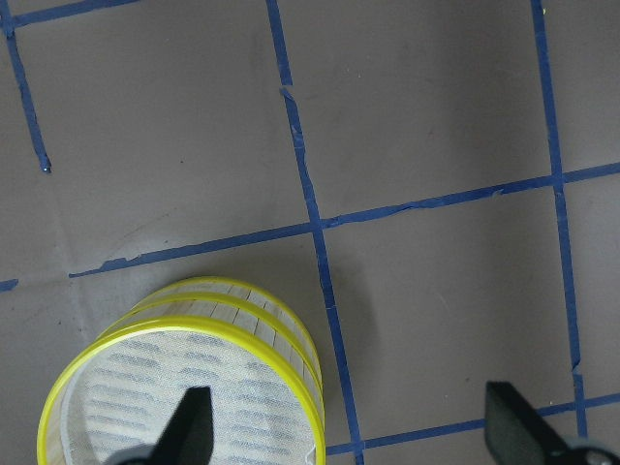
What depth does the camera see the surface at <540, 262> at?
A: 44 centimeters B: 21 centimeters
A
Quick one: depth of the surface at <53, 247>?
A: 22 centimeters B: 44 centimeters
B
What's the camera's distance to the surface at <31, 241>?
A: 44 centimeters B: 15 centimeters C: 26 centimeters D: 75 centimeters
A
